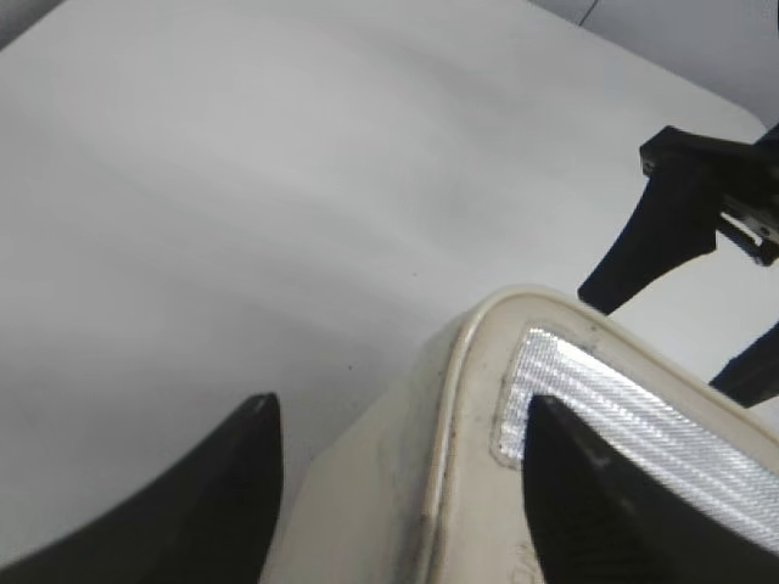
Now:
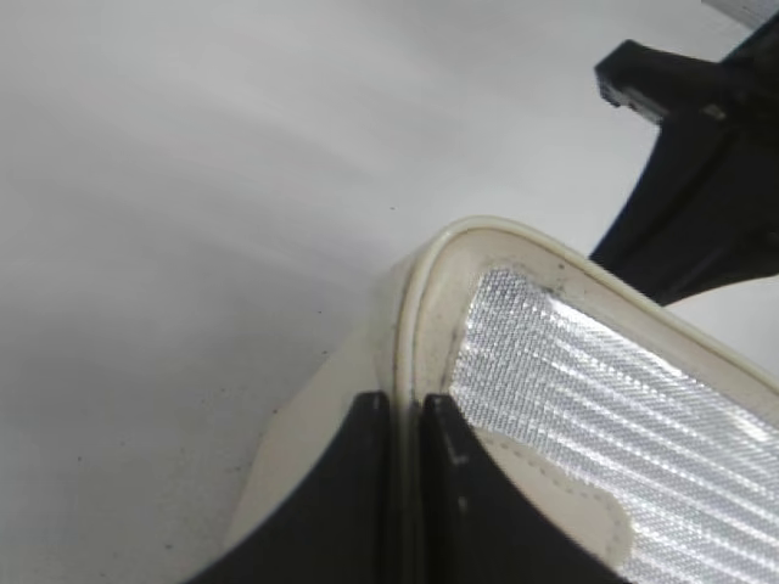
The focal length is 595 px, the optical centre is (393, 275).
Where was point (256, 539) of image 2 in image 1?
on the gripper
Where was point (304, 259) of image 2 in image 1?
[316, 323]
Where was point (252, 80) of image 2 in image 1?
[272, 170]
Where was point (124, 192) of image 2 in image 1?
[163, 266]
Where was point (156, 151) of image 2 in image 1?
[190, 231]
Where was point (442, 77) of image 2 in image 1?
[436, 163]
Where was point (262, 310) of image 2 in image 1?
[279, 368]
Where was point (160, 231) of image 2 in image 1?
[192, 299]
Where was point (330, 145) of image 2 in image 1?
[339, 223]
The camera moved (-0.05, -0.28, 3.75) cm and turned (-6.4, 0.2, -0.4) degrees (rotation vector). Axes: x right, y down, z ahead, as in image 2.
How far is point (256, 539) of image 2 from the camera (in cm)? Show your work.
Same point in image 1: it moves with the camera, so can't triangulate
Depth ≈ 7.0 cm
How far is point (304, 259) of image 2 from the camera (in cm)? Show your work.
Same point in image 1: (316, 323)
Lens distortion: small
Without the rotation = (316, 323) rotated by (6.4, -0.2, 0.4) degrees = (314, 256)
Disparity in x = 314 − 304 = 10 px
Pixels from centre = 314 − 393 = -79 px
Depth = (focal length × move right − pixels from centre × move ahead) ÷ disparity = (595 × (-0.05) − (-79) × 3.75) ÷ 10 = (-29.75 − (-296.25)) ÷ 10 = 266.5 ÷ 10 = 26.6 cm
